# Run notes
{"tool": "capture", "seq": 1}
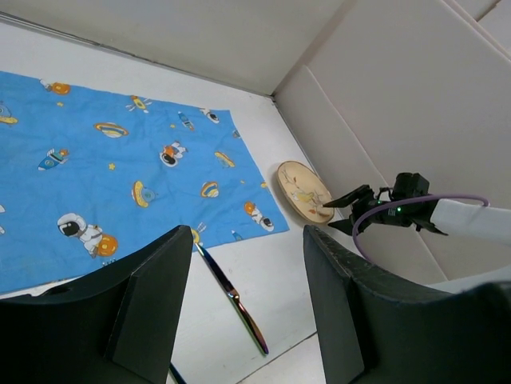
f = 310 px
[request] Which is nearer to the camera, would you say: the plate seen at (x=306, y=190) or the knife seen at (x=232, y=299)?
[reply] Closer: the knife
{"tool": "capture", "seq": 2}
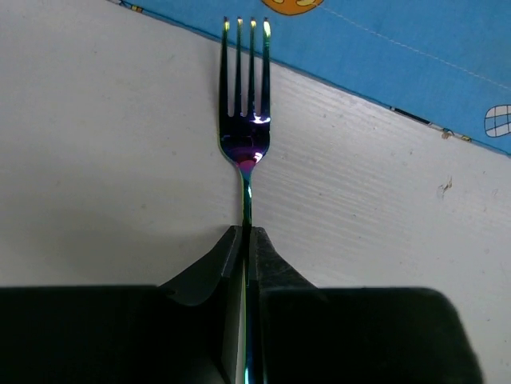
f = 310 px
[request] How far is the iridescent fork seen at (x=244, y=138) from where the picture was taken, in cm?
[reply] Roughly 14.3 cm.
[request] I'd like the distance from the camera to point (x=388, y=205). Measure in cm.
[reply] 16.0 cm.
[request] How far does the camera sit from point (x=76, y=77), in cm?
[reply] I'd say 13.2 cm.
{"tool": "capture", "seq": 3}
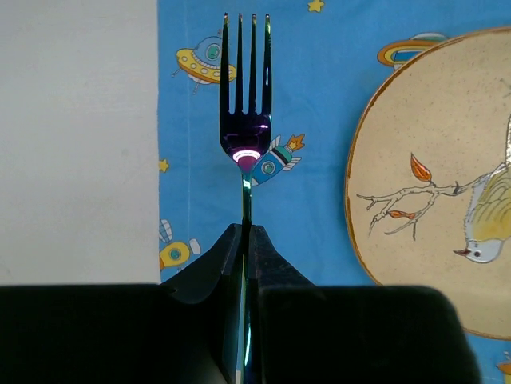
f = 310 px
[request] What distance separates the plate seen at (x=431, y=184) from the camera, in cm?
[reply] I'd say 21.9 cm.
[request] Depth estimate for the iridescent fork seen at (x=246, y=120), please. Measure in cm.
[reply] It's roughly 13.8 cm from the lens.
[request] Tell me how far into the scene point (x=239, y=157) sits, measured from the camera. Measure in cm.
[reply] Depth: 14.3 cm.
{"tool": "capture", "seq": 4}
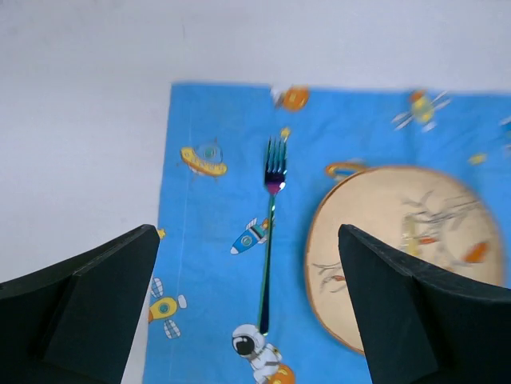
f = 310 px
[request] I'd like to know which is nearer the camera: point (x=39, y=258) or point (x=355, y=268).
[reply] It looks like point (x=355, y=268) is nearer.
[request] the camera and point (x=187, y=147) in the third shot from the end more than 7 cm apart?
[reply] yes
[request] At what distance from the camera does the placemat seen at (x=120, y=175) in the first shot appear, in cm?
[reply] It's about 52.1 cm away.
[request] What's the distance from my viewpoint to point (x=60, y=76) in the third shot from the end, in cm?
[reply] Maybe 13.2 cm.
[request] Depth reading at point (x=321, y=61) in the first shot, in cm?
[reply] I'd say 101.3 cm.
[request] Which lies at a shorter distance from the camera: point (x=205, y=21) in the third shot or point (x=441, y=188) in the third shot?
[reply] Looks like point (x=441, y=188) in the third shot.
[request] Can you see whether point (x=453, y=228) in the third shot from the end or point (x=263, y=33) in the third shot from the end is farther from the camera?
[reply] That would be point (x=453, y=228) in the third shot from the end.
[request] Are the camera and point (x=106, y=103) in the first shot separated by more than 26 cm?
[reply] yes
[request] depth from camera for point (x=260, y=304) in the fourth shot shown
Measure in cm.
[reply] Its depth is about 33.5 cm.
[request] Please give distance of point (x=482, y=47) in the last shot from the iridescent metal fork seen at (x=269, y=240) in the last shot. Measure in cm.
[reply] It's about 32.9 cm.
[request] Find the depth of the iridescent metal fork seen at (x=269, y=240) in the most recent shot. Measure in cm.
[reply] It's roughly 34.2 cm from the lens.
